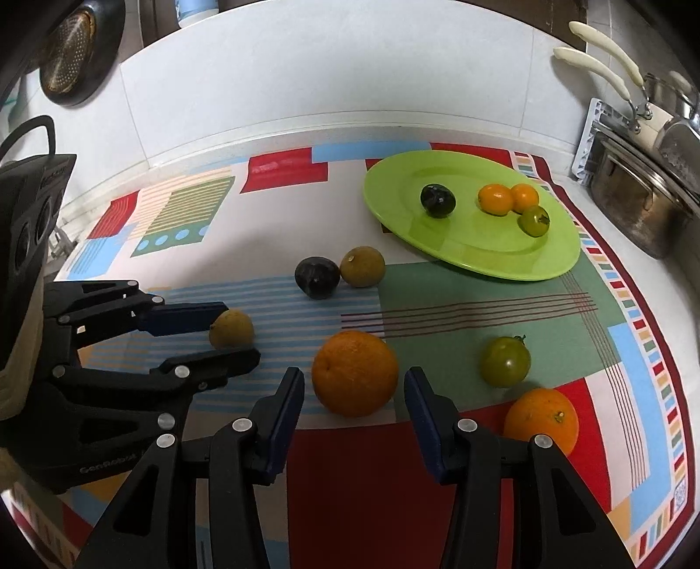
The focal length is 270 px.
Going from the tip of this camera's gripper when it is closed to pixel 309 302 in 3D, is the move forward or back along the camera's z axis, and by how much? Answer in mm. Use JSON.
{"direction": "forward", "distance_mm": 47}

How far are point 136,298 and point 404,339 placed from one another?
0.162 m

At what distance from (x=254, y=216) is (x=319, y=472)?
230 millimetres

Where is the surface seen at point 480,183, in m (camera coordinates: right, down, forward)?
(0.145, -0.135, 0.265)

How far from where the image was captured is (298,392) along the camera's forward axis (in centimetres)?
10.2

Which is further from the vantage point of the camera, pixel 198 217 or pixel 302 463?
pixel 198 217

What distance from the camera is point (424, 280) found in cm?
18.4

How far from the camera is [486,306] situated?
0.167 meters

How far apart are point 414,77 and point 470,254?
268 mm

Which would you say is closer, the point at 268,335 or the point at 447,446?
the point at 447,446

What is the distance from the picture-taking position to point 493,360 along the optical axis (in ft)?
0.408

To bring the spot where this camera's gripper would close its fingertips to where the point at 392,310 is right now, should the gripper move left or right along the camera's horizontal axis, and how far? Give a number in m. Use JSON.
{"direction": "right", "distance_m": 0.023}

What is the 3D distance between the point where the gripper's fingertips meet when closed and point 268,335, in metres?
0.064

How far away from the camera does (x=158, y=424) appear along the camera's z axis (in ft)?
0.232

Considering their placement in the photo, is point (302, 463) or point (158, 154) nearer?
point (302, 463)

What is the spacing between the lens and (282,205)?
9.97 inches

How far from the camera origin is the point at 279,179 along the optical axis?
0.955 feet

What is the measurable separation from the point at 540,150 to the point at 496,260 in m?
0.317

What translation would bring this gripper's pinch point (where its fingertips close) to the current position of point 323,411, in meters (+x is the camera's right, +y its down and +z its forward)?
(-0.017, 0.020, 0.001)

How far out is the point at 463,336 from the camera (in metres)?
0.155

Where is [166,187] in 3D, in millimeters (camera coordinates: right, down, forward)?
(-286, -173, 311)

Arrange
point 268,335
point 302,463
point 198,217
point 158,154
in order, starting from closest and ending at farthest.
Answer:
point 302,463
point 268,335
point 198,217
point 158,154

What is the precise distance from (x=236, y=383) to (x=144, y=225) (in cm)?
28.3

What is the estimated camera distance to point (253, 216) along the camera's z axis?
245mm

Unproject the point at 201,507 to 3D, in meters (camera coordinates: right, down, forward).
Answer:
(-0.081, 0.108, 0.093)

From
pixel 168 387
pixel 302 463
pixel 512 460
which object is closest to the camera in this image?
pixel 512 460

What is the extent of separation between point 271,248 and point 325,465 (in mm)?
167
